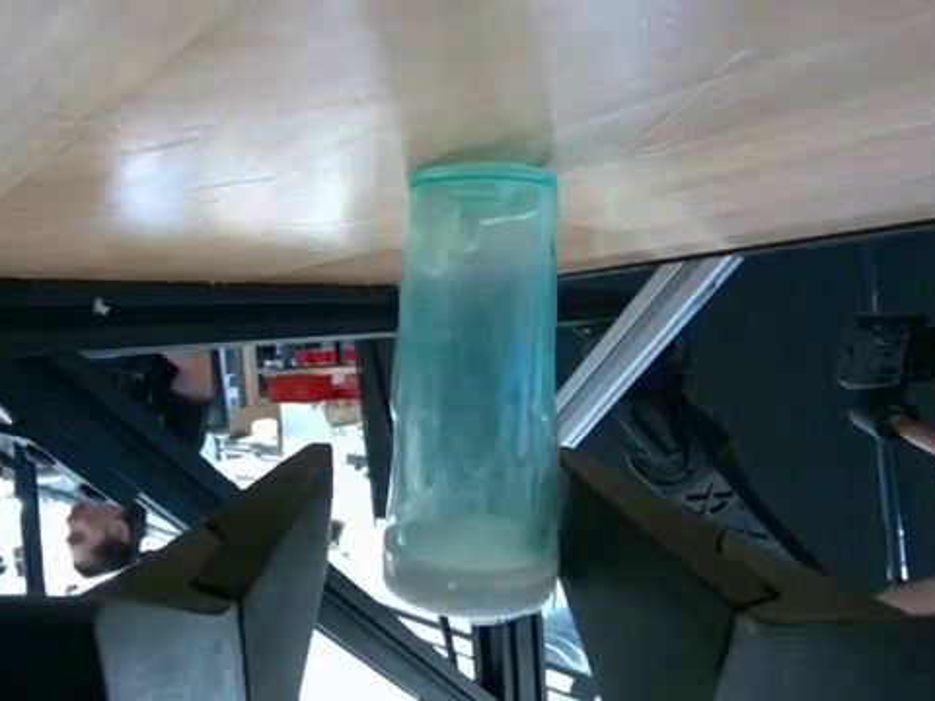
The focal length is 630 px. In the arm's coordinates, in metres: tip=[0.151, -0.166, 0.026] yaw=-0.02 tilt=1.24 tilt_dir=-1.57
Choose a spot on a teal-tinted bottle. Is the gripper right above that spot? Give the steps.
Teal-tinted bottle: at (478, 380)
Where the gripper would land: (415, 208)
Offset right in the picture ≈ 0.004 m
Offset up in the picture ≈ 0.026 m, ignoring height (the point only appears below the landing spot because of the viewpoint)
Picture right, in the arm's axes = (cos(yaw), sin(yaw)) = (cos(-0.02), sin(-0.02)) = (1.000, -0.020)
Picture up, in the arm's axes = (-sin(yaw), cos(yaw)) = (0.020, 1.000)
Move = offset right * picture right + offset up * picture up = 0.004 * (1.000, -0.020) + 0.026 * (0.020, 1.000) = (0.005, 0.026) m
Target = tip + move = (0.151, -0.166) + (0.005, 0.026) = (0.156, -0.140) m
Distance to move = sqrt(0.005^2 + 0.026^2) = 0.026 m
Lined up (within 0.02 m)? 0.026 >= 0.02, so no
